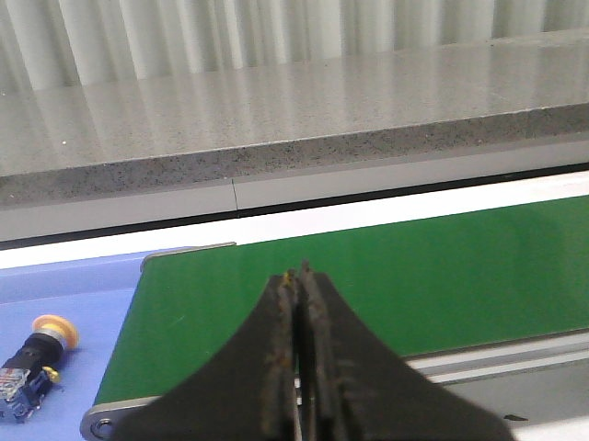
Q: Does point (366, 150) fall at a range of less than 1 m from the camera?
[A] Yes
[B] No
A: A
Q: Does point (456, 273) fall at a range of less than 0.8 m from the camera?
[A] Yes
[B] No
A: A
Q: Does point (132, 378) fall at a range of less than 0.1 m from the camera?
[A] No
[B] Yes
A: A
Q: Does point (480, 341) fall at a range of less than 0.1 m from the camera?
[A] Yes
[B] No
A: B
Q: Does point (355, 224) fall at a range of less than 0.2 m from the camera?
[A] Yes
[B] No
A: B
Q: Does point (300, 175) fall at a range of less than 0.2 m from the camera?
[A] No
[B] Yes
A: A
